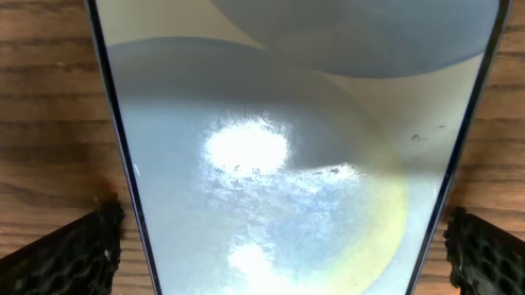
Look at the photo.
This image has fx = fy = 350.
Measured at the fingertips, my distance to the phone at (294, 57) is 2.0 inches.
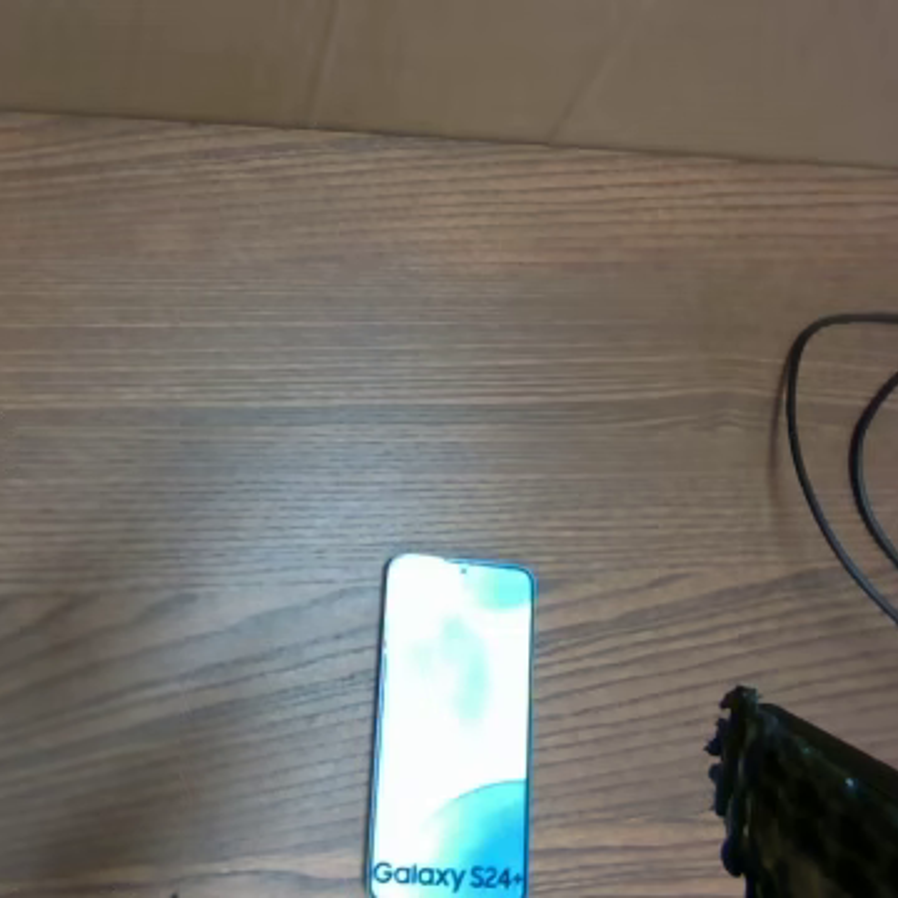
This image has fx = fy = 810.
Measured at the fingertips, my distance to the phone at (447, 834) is 12.6 inches.
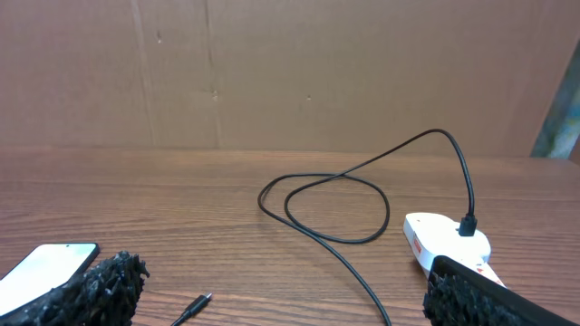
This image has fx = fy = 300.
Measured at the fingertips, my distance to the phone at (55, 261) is 14.5 inches.
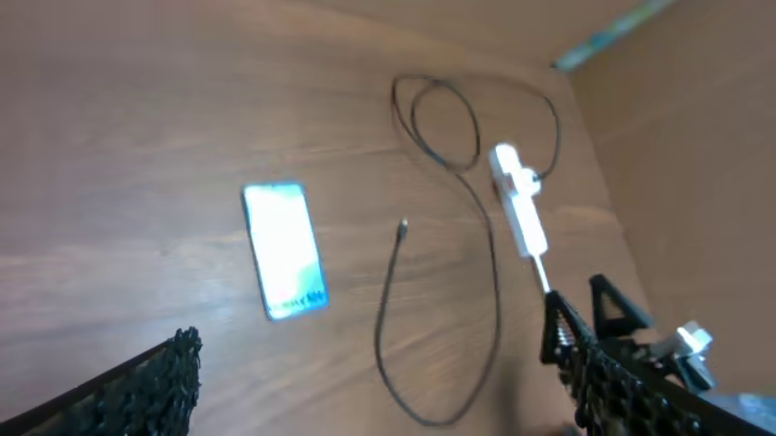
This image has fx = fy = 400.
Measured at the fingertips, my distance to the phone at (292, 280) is 15.4 inches.
